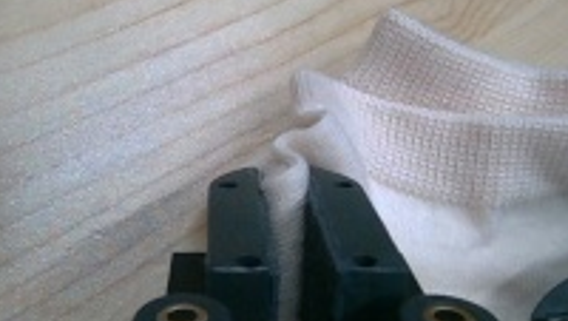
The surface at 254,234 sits 0.080 m from the camera.
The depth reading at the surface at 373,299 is 0.074 m.
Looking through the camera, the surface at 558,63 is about 0.189 m away.
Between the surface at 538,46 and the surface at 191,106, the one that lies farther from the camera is the surface at 538,46.
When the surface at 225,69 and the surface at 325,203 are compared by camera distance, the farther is the surface at 225,69.
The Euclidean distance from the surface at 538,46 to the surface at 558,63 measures 0.007 m.
